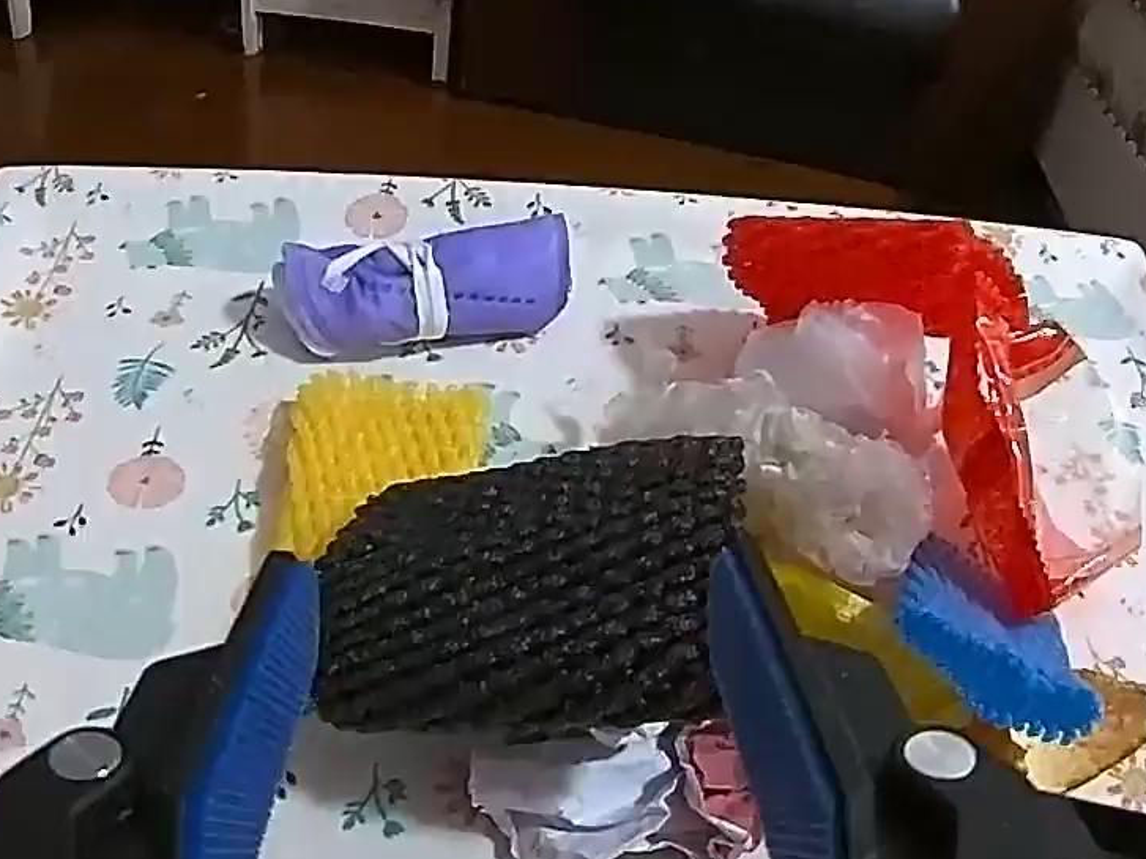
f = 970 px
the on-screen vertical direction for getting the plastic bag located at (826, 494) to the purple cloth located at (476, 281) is up
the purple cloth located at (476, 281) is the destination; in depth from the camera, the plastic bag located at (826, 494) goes farther
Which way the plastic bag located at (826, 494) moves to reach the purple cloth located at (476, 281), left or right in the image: left.
